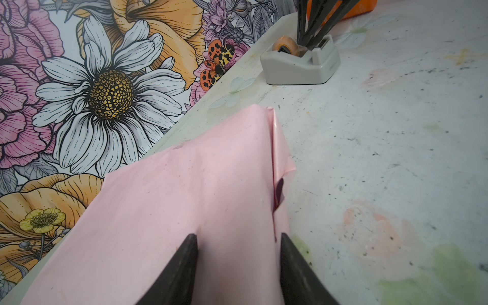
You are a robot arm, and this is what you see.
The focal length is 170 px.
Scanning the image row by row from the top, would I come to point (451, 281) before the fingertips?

No

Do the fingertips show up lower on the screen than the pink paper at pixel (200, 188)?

Yes

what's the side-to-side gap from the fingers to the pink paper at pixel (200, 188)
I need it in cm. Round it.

Left by 2 cm

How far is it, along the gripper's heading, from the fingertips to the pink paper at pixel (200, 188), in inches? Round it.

1 in

